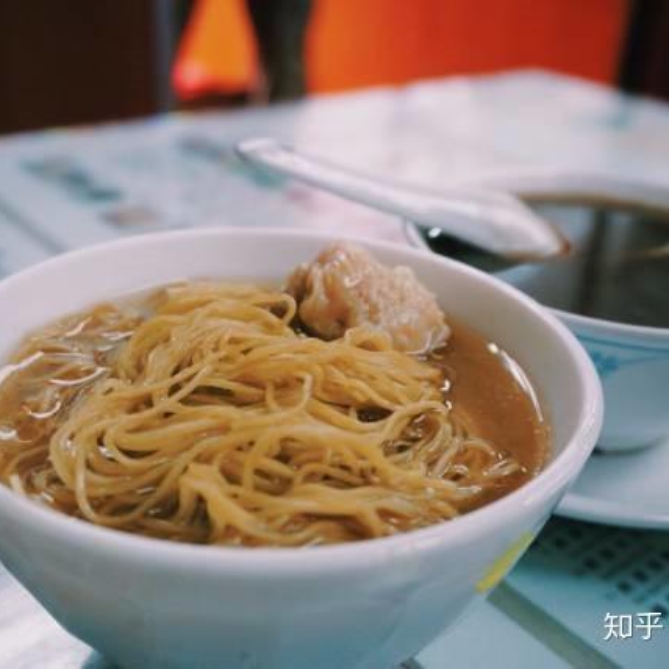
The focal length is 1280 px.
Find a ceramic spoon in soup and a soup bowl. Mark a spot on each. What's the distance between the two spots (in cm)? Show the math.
Ceramic spoon in soup: at (424, 203), depth: about 36.5 cm
Soup bowl: at (640, 352), depth: about 31.5 cm
Offset across the image: about 6.6 cm
Depth offset = 36.5 - 31.5 = 5.0 cm
Straight-line distance = sqrt(offset across the image^2 + depth offset^2) = sqrt(6.6^2 + 5.0^2) = 8.3 cm
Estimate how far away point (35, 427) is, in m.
0.28
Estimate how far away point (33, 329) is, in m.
0.30
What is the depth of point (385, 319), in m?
0.30
